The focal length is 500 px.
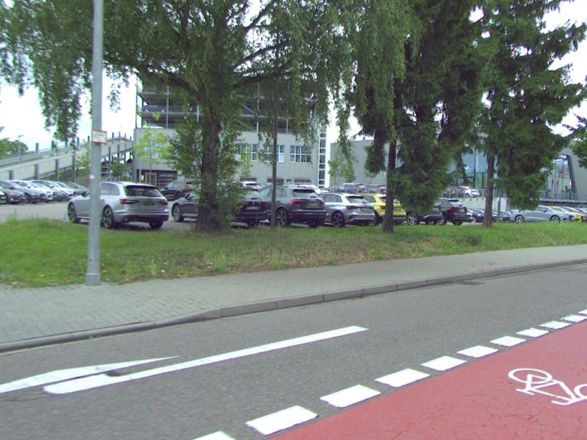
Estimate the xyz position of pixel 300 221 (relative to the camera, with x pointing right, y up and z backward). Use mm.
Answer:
(275, -32, -18989)

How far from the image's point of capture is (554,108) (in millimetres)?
19747

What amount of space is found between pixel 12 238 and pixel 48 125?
9.18ft

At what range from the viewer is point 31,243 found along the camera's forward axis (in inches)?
412

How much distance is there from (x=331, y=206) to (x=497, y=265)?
341 inches

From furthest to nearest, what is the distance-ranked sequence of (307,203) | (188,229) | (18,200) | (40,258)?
(18,200)
(307,203)
(188,229)
(40,258)

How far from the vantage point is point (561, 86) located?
1958 centimetres

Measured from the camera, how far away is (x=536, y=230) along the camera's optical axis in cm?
2217

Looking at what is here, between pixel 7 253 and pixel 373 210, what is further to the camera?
pixel 373 210

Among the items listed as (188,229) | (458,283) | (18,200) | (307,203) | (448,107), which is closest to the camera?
(458,283)

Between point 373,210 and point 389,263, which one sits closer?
point 389,263

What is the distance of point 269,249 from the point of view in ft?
38.3

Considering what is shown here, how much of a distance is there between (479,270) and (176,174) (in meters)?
8.17

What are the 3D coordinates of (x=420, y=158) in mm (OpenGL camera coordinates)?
(3836, 1791, -15079)

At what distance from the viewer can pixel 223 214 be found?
14344mm

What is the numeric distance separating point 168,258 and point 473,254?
938 centimetres

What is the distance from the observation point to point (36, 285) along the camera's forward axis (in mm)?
7639

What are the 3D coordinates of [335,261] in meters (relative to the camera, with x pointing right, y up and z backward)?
(0.98, -0.93, -11.70)

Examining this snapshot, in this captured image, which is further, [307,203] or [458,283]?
[307,203]

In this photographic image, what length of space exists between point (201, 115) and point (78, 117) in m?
3.30

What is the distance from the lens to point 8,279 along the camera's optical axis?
7.88 metres

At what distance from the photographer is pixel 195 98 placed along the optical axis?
12.8 meters

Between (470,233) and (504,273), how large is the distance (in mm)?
5230
